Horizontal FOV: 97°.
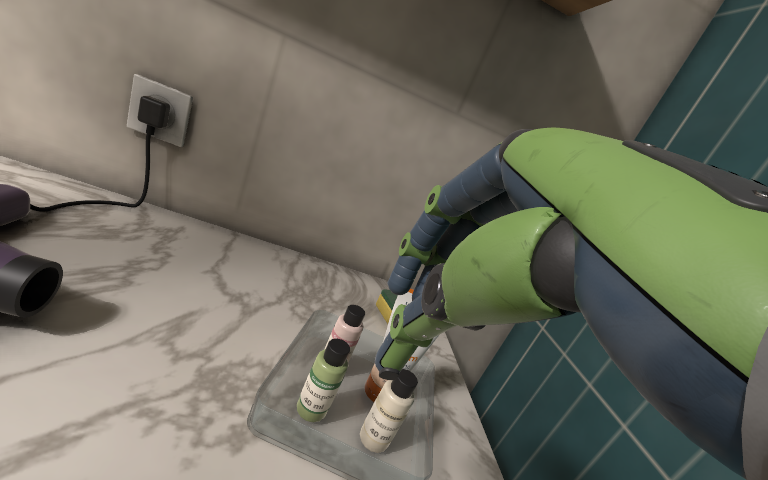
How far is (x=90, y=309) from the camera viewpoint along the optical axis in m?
0.356

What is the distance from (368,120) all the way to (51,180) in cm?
51.4

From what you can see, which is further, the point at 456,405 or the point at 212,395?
the point at 456,405

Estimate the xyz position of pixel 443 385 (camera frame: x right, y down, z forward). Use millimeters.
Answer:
(82, 201, 472)

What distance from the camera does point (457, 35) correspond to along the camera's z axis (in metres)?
0.541

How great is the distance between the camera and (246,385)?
34.9 cm

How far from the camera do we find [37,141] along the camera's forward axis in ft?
1.793

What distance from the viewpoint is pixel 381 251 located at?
2.213 ft

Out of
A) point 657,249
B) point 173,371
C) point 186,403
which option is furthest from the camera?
point 173,371

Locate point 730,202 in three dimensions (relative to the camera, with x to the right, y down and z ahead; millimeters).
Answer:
(56, -6, 55)

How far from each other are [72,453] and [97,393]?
0.052 metres

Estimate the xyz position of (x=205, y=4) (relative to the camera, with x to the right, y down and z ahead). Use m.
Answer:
(-0.260, -0.343, 0.497)

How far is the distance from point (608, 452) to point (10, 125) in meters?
1.032

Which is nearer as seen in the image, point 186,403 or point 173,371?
point 186,403

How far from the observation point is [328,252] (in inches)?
26.20

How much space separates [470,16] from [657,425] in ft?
2.095

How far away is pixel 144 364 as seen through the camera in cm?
32.6

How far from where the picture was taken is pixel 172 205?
23.78 inches

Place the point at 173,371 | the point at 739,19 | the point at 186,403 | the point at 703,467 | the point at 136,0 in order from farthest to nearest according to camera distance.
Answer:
1. the point at 739,19
2. the point at 136,0
3. the point at 703,467
4. the point at 173,371
5. the point at 186,403

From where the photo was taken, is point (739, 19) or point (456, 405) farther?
point (739, 19)

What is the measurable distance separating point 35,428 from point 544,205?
14.40 inches

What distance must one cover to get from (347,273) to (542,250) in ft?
1.947

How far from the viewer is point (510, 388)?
72.0 centimetres
